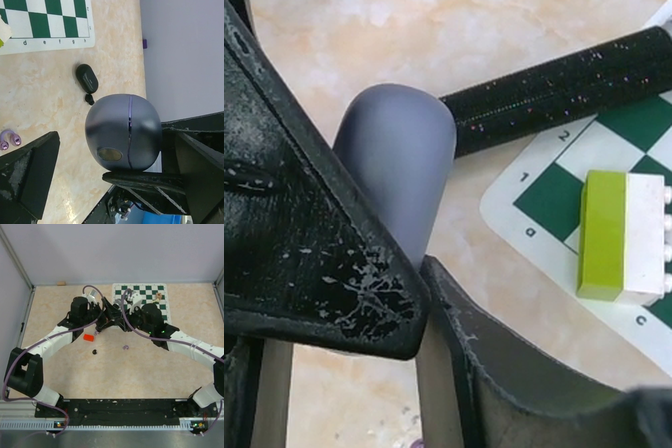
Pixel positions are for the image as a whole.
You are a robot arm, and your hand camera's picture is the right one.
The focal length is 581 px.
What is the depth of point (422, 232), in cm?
12.2
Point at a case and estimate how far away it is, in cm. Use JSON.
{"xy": [395, 166], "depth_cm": 11.8}
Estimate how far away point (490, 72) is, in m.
0.386
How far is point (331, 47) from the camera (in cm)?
42.2
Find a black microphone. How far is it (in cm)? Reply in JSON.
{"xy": [595, 79], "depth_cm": 32.7}
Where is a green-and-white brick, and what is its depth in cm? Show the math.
Location: (621, 236)
Opposite edges: (581, 236), (666, 239)
Size in the image = √((666 - 581)² + (239 - 236)²) = 85 px
Real size ≈ 4.2 cm
Distance from the camera = focal length · real size / size in the image = 581 · 4.2 / 85 = 28.7 cm
